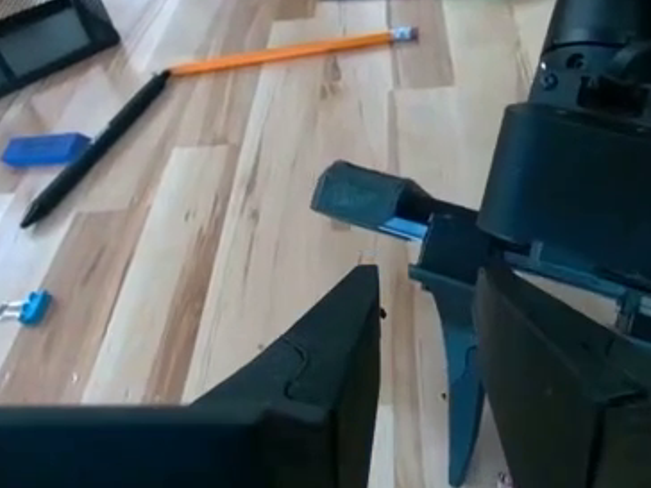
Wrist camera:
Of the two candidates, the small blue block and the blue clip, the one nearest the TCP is the blue clip.
